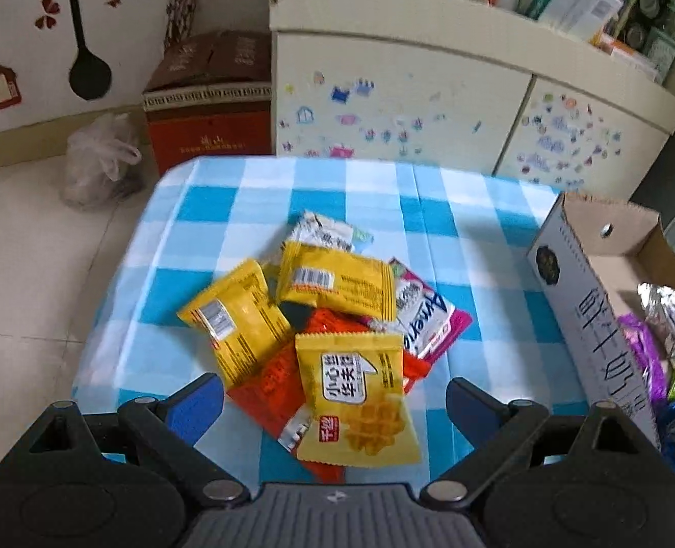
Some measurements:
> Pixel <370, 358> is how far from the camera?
222 mm.
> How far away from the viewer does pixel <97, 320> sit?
279 mm.
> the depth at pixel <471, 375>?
262 mm.
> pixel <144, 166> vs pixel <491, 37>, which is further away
Pixel <144, 166>.
